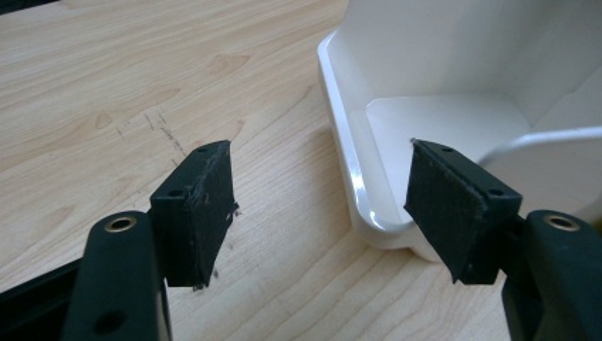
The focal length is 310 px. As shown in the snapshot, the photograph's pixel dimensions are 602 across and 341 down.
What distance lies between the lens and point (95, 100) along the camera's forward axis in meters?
0.231

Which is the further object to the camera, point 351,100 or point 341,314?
point 351,100

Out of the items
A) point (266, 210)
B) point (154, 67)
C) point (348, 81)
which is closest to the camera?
point (266, 210)

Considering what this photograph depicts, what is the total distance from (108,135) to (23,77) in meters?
0.105

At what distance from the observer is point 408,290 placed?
0.161m

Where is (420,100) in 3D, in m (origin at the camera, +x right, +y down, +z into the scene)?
(0.094, -0.055, 0.241)

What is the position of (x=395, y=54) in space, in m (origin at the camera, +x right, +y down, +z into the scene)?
(0.067, -0.082, 0.218)

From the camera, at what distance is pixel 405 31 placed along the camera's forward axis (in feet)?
0.678

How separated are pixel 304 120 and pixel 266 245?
9.9cm

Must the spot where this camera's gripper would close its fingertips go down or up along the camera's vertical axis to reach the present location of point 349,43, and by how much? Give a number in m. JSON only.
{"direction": "up", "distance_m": 0.080}

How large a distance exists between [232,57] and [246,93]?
0.049m

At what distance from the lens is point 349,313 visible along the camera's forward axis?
0.153 m

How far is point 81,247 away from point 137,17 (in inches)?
9.19

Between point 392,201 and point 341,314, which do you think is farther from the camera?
point 392,201

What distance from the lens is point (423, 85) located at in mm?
237

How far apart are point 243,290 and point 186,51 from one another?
0.213 m

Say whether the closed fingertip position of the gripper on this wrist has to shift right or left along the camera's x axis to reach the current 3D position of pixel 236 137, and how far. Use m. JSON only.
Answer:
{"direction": "left", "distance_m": 0.050}

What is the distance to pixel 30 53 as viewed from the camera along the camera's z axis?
25.9cm

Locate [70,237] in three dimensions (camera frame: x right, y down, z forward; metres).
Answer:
(-0.128, 0.037, 0.170)

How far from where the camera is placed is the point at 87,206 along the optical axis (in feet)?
0.593

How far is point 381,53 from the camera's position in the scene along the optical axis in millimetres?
215

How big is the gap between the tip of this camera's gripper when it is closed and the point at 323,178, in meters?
0.092

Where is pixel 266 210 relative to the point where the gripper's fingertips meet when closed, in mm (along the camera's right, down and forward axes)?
(-25, 29, 76)

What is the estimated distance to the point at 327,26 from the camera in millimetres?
303

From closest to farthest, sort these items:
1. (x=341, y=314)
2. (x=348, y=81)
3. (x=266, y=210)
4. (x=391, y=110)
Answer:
1. (x=341, y=314)
2. (x=266, y=210)
3. (x=348, y=81)
4. (x=391, y=110)

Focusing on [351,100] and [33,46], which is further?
[33,46]

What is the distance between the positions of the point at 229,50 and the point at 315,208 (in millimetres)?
172
